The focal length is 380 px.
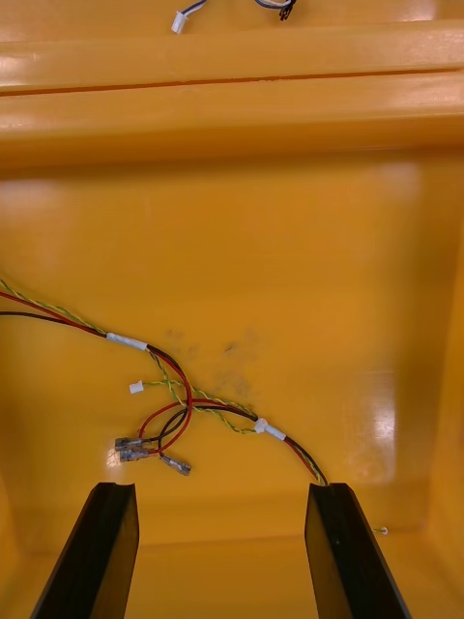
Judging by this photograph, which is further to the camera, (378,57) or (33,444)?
(33,444)

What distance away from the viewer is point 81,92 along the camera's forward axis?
135 millimetres

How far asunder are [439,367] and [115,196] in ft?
0.74

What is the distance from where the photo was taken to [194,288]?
223 mm

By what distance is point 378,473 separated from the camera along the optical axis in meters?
0.27

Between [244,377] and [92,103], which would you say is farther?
[244,377]

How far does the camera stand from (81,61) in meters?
0.13

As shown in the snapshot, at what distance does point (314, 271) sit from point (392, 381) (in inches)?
3.64

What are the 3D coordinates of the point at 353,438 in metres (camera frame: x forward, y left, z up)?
(0.258, -0.088, -0.088)

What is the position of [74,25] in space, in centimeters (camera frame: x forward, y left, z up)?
(18.3, 7.2, 13.8)

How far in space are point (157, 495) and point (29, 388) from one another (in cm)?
11.4

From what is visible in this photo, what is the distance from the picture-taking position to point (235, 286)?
22.4 centimetres

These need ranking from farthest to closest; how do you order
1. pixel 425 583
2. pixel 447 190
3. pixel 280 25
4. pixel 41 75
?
1. pixel 425 583
2. pixel 447 190
3. pixel 280 25
4. pixel 41 75

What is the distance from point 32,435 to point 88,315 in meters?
0.09

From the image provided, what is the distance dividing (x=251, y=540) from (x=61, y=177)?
275 mm

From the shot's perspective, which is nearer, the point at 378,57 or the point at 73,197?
the point at 378,57

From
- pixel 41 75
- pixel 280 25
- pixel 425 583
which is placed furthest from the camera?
pixel 425 583

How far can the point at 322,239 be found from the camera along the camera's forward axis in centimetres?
21.8

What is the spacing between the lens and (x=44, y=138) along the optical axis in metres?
0.14

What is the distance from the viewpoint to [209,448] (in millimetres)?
255

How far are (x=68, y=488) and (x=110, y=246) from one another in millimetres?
172

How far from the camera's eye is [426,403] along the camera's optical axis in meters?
0.25

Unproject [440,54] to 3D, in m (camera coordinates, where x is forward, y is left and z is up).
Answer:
(0.135, -0.078, 0.091)
